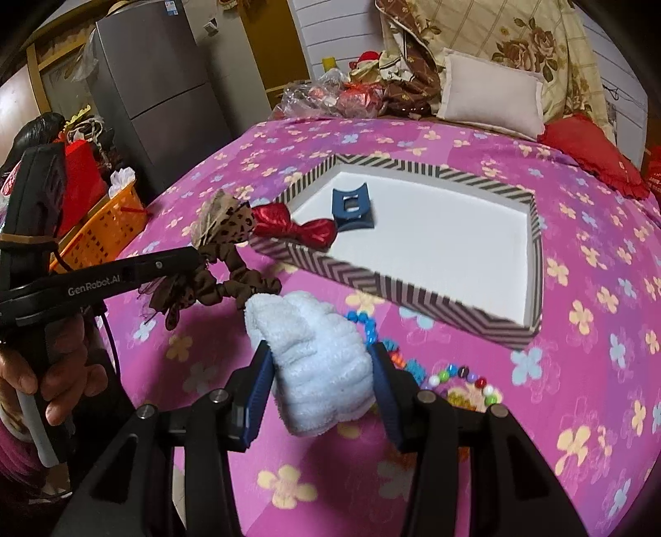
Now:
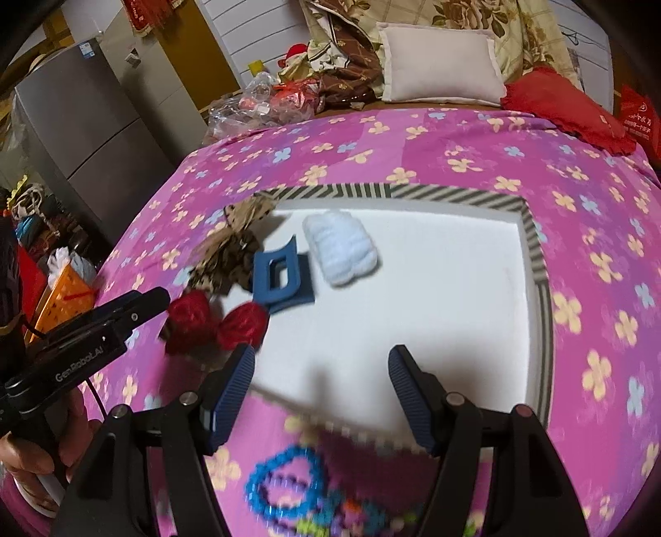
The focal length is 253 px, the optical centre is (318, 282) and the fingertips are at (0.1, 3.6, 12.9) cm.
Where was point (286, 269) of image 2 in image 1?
[356, 203]
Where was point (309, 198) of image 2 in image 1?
[377, 167]
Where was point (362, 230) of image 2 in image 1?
[411, 196]
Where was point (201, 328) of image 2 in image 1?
[285, 226]
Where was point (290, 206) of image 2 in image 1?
[359, 171]
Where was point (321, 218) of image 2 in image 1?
[382, 184]
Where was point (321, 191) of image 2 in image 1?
[388, 164]
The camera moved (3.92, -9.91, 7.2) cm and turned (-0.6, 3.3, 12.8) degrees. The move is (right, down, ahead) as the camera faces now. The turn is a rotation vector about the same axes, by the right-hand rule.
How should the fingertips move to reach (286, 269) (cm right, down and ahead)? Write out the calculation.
In image 1: (356, 203)
Lens distortion: too large to triangulate
Depth ≈ 23.1 cm
Right of the camera = (x - centre x) · depth / focal length = (286 - 318) · 23.1 / 253 = -2.9 cm
Down from the camera = (y - centre y) · depth / focal length = (269 - 282) · 23.1 / 253 = -1.2 cm
From the fingertips = (right, down, depth) - fingertips = (-2.9, -1.2, 23.1) - (0.1, 3.6, 12.9) = (-3.0, -4.8, 10.2) cm
Between the fingers? no
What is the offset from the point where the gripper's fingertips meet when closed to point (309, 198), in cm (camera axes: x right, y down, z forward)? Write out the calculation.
In image 1: (377, 167)
Lens distortion: too large to triangulate
Depth ≈ 29.9 cm
Right of the camera ≈ -1.1 cm
Down from the camera ≈ -10.4 cm
From the fingertips = (right, down, depth) - fingertips = (-1.1, -10.4, 29.9) - (0.1, 3.6, 12.9) = (-1.2, -14.0, 17.0) cm
Between the fingers? no
